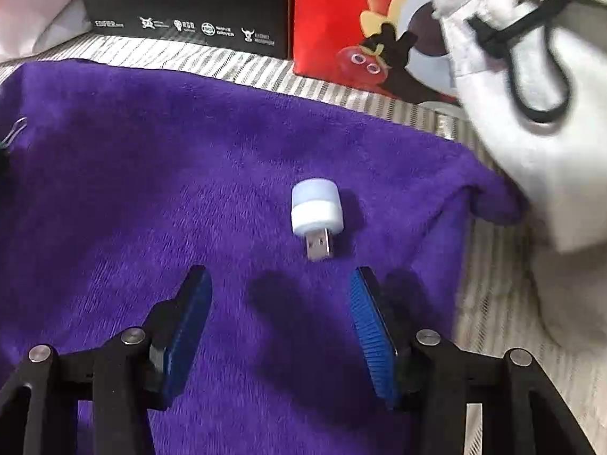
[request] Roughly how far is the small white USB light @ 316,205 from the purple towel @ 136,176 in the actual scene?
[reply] 0.106 m
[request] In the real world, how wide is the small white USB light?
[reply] 0.023 m
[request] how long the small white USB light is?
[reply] 0.036 m
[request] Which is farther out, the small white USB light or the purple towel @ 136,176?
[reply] the purple towel
